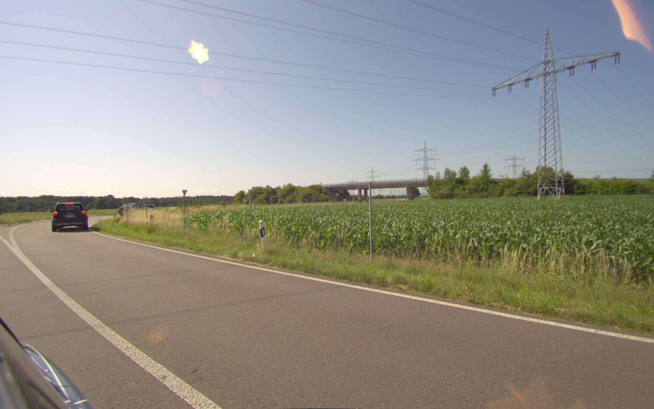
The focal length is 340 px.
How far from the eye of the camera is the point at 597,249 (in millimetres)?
8418

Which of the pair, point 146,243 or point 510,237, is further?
point 146,243

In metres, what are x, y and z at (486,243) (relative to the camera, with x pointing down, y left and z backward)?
(1.07, -4.48, -9.24)

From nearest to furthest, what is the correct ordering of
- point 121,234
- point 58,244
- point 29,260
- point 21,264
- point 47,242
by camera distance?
point 21,264 → point 29,260 → point 58,244 → point 47,242 → point 121,234

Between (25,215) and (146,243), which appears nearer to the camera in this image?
(146,243)

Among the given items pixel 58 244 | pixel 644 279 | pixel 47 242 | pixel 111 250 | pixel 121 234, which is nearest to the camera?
pixel 644 279

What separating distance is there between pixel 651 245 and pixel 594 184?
9084 cm

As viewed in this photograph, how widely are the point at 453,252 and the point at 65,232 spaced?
21977mm

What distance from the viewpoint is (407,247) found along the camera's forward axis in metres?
11.7

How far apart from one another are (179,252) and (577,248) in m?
11.7

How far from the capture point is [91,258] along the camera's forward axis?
10290 mm

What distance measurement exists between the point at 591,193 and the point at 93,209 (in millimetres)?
98270

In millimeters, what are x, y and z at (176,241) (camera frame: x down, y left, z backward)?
(1395, 5412, -12669)

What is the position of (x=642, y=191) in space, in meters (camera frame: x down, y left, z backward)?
(-2.55, -70.06, -74.35)

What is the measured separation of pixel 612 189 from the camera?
77422 millimetres

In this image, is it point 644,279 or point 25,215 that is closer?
point 644,279

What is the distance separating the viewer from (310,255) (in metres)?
11.1

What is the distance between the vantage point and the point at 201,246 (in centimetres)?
1170

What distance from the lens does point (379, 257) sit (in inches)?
424

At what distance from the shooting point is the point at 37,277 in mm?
7465

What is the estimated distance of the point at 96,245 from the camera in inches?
542

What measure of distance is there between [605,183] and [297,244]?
93.4 meters

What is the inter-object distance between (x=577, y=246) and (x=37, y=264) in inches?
549
